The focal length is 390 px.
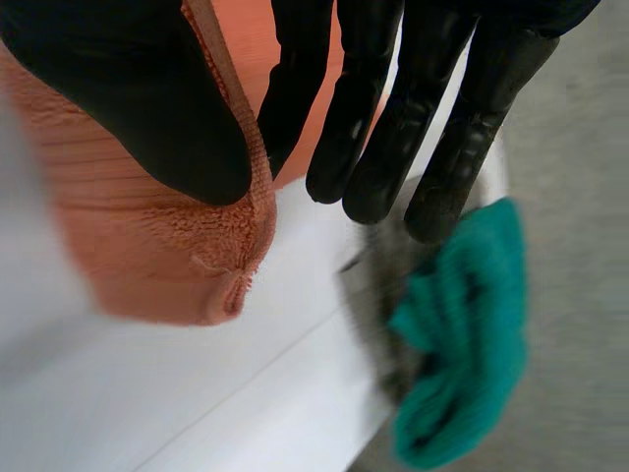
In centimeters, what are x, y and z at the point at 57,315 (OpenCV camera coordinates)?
(-11.6, 3.8, 17.5)

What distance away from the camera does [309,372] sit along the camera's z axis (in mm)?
288

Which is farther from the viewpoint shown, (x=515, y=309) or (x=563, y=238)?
(x=563, y=238)

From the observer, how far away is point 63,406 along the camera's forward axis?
0.584 feet

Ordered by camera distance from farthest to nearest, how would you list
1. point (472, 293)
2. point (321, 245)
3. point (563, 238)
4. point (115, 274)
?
point (563, 238), point (321, 245), point (472, 293), point (115, 274)

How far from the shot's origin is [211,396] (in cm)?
23.0

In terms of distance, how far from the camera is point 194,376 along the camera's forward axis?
223 mm

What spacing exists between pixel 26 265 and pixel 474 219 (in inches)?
11.88

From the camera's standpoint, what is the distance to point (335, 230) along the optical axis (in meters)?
0.32

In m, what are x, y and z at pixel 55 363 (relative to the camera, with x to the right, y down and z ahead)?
(-0.116, 0.059, 0.174)

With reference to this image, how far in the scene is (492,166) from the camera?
60.4 cm

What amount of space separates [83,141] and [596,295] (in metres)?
0.74

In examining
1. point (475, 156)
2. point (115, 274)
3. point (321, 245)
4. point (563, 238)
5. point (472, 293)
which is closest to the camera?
point (475, 156)

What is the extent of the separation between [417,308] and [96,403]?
20.4 cm

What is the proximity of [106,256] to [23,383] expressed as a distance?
6.3 cm

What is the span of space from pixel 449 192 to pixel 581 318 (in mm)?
696

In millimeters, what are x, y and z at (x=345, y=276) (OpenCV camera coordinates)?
(27, 35, 308)

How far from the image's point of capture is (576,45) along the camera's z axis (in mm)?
530

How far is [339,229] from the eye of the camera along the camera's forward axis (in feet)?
1.04

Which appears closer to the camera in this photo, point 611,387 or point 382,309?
point 382,309

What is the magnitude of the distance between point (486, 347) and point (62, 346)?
0.777 ft

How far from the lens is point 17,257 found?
0.544 ft
